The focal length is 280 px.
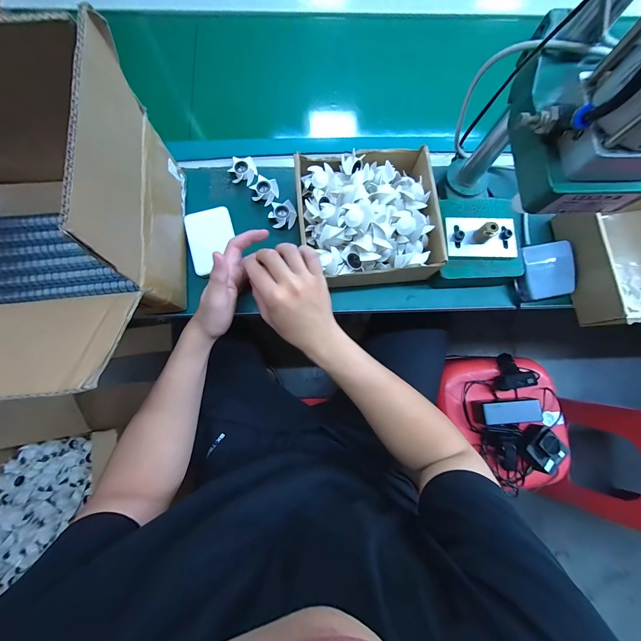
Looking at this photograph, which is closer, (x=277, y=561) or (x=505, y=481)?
(x=277, y=561)

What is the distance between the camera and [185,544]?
0.26m

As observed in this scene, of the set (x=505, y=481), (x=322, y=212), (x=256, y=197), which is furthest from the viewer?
(x=505, y=481)

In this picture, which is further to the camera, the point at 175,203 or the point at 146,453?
the point at 175,203

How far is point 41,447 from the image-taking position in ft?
2.20

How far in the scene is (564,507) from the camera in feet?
3.08

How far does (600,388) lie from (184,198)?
5.117ft

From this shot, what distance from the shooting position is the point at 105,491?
0.34 metres

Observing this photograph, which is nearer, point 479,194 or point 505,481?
point 479,194

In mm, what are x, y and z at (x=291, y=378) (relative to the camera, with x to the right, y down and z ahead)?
(-111, 224, 1083)

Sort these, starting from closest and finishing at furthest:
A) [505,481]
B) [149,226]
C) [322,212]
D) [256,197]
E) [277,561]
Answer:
[277,561], [149,226], [322,212], [256,197], [505,481]

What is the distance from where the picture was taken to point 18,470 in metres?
0.66

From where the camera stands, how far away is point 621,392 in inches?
42.59

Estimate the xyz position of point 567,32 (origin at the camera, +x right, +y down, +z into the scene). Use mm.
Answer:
(223, -259, 251)

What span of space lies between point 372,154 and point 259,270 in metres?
0.26

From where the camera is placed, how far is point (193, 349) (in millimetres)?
362

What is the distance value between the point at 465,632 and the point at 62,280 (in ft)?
1.85

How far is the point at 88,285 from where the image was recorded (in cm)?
38.9

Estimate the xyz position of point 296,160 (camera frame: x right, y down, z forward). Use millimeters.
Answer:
(-34, -228, 397)

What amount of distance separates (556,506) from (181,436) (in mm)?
1243

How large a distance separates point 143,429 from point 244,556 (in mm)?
205

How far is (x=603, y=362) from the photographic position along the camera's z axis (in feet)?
3.71

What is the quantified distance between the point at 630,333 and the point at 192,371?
5.115 feet
